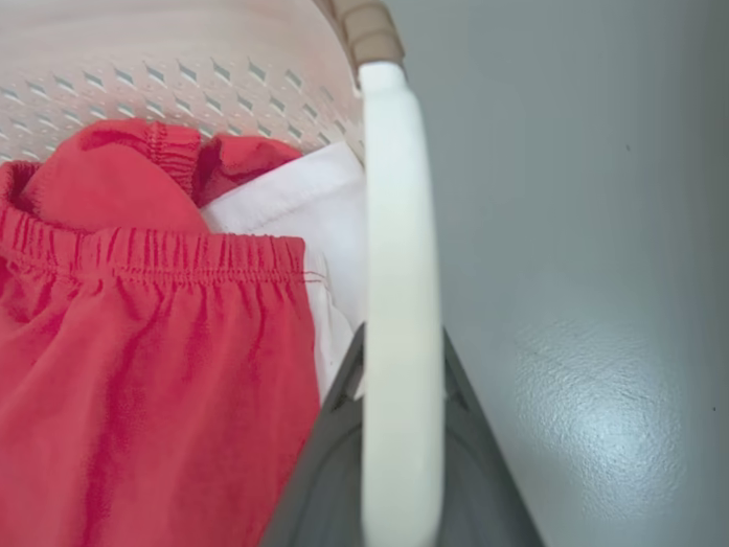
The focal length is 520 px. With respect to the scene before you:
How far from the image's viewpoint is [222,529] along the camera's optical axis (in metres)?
0.172

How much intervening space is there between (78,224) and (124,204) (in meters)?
0.022

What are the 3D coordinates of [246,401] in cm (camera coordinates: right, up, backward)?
(-4.2, -4.6, -18.4)

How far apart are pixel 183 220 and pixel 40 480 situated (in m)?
0.108

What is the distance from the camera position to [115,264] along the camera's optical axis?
0.188m

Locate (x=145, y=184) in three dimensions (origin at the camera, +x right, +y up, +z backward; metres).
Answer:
(-0.082, 0.034, -0.197)

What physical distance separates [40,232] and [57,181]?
0.073 feet

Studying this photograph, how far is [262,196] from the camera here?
20.0cm

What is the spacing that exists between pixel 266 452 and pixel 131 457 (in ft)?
0.152

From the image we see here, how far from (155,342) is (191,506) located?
0.058 meters

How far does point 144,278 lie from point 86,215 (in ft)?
0.133

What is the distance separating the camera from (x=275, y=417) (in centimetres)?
18.3

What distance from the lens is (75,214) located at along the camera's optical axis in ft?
0.664

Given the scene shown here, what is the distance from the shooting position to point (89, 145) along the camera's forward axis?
20.7cm

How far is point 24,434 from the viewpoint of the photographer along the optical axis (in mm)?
188

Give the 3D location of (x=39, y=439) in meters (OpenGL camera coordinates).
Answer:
(-0.119, -0.061, -0.186)

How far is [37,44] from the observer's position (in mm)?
187

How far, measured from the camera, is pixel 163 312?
0.608 ft
